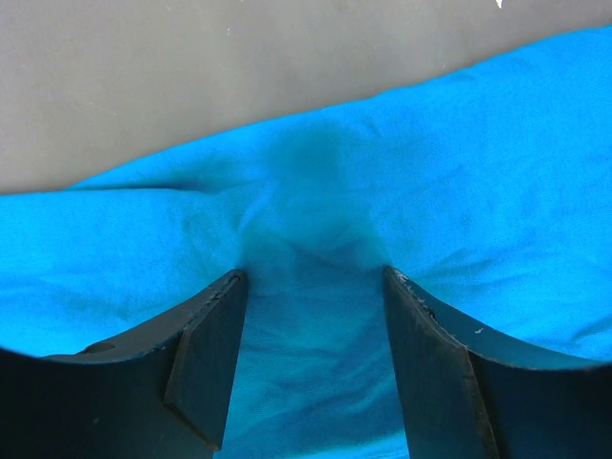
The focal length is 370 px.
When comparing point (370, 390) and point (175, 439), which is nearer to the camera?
point (175, 439)

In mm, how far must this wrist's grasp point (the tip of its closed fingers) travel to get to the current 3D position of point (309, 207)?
28

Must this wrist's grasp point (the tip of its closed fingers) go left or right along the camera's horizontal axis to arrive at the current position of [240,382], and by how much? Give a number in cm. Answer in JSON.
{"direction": "left", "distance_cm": 3.1}

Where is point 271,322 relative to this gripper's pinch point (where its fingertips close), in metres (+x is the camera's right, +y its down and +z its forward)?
(-0.017, 0.019, 0.004)

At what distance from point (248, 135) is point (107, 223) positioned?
0.066 meters

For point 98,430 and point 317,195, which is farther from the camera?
point 317,195

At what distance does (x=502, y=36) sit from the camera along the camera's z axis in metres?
0.144

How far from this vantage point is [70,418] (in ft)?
0.162

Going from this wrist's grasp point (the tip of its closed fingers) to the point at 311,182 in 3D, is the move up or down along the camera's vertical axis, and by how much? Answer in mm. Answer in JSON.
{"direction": "up", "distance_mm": 37}

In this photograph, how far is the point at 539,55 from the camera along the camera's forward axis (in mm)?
128

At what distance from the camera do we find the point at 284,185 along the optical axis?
141 mm

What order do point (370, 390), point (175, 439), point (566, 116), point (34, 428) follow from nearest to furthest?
point (34, 428) < point (175, 439) < point (566, 116) < point (370, 390)

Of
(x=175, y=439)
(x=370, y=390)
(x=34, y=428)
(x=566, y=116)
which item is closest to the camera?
(x=34, y=428)

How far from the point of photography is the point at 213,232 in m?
0.142

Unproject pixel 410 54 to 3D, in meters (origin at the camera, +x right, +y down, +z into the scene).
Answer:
(0.039, -0.069, 0.146)

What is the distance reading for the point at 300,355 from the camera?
0.518ft

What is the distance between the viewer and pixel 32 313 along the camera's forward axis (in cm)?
14.8

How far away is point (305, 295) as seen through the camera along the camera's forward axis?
0.497ft

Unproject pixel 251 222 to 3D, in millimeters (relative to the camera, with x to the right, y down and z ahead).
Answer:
(-23, -3, 141)

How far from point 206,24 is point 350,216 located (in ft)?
0.314

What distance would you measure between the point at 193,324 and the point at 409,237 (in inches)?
3.41

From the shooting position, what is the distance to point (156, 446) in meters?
0.073

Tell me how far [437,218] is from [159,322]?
0.101 m

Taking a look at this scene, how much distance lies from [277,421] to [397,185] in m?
0.113

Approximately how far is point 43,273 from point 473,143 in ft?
0.575

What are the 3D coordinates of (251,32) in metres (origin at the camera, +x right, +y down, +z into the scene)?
(-0.024, -0.079, 0.147)

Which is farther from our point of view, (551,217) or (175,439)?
(551,217)
